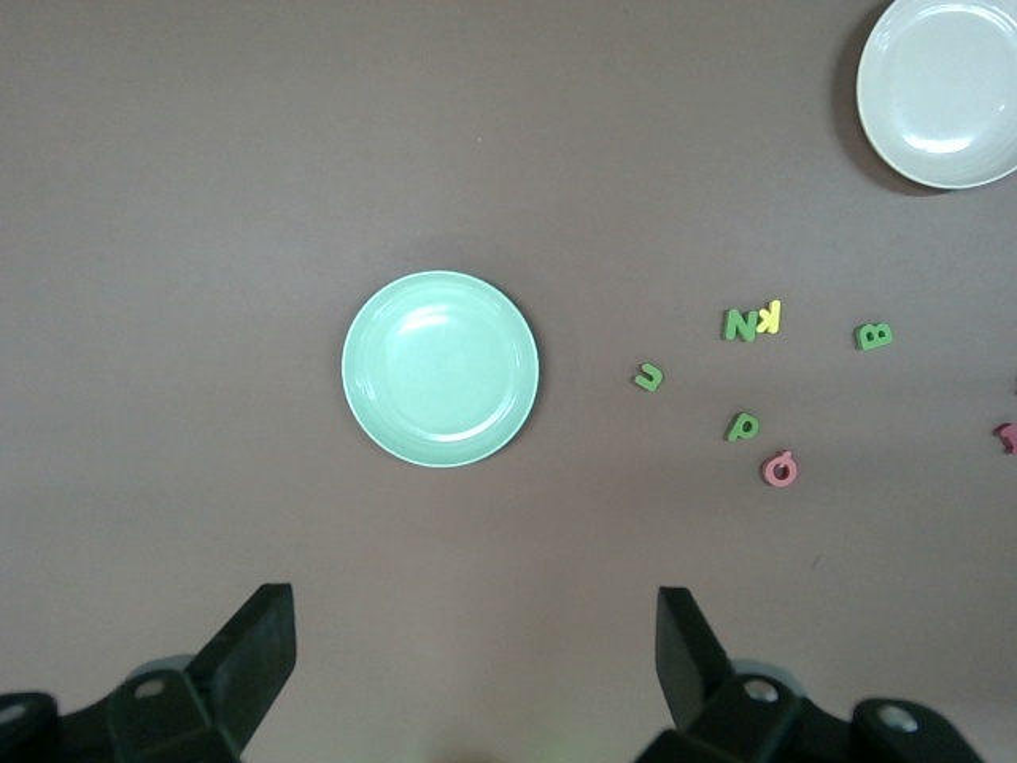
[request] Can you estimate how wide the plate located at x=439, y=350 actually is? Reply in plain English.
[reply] It's about 19.8 cm across.
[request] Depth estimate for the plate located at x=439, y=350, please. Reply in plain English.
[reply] Looks like 64.0 cm.
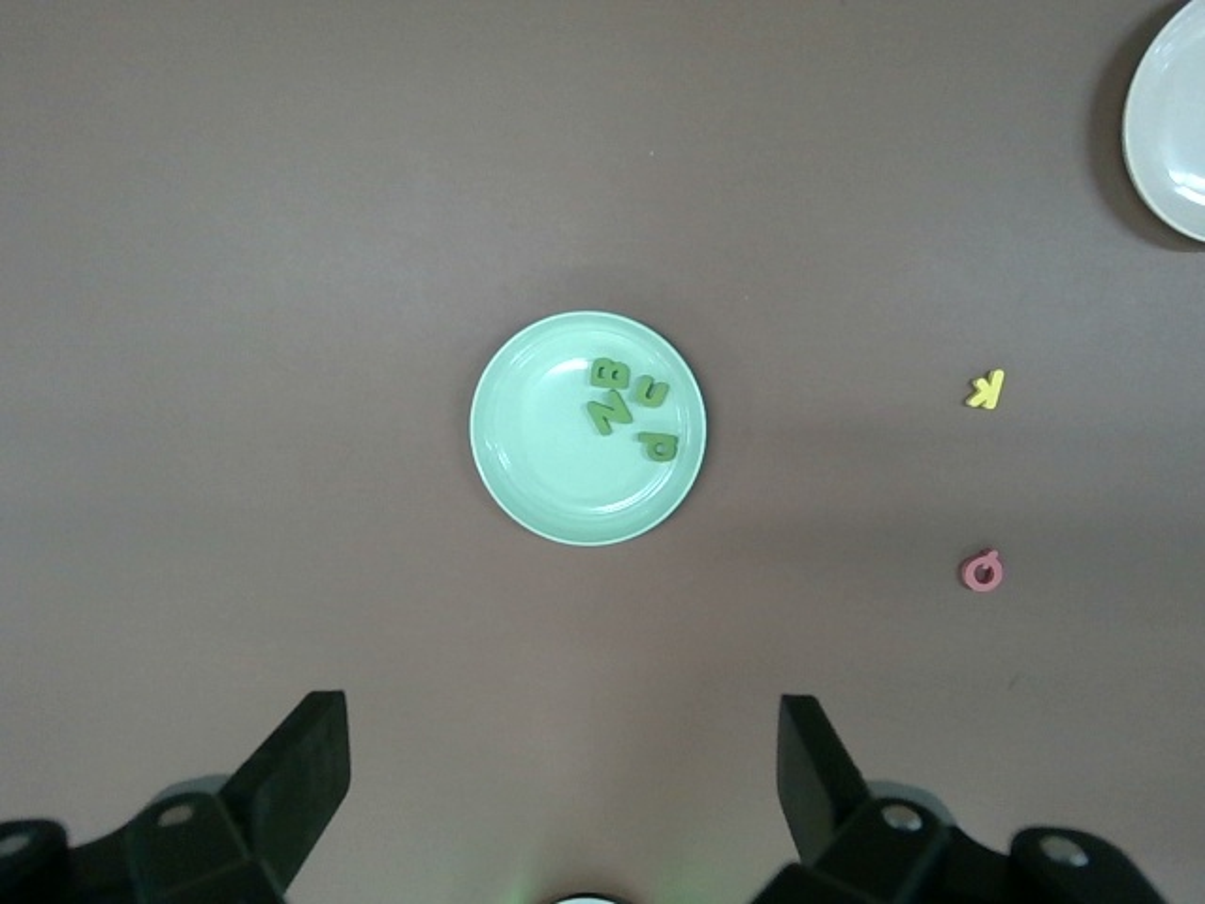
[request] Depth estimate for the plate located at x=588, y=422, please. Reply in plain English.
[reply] Looks like 63.7 cm.
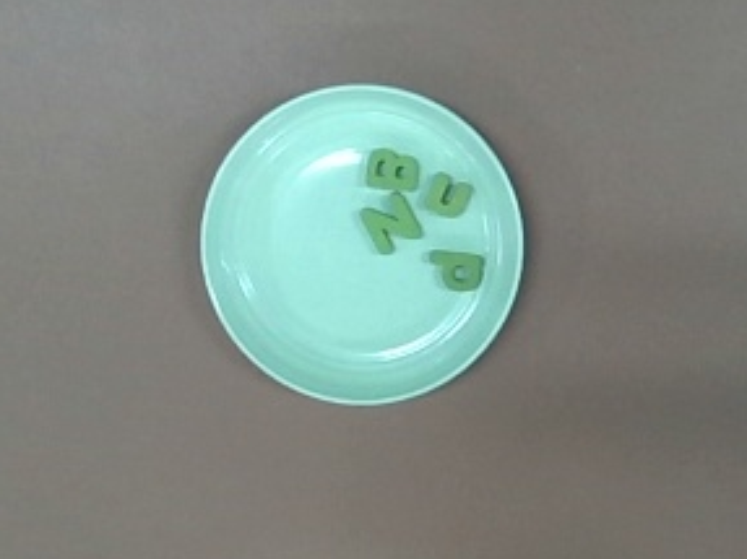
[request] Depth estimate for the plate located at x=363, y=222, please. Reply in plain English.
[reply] Looks like 64.1 cm.
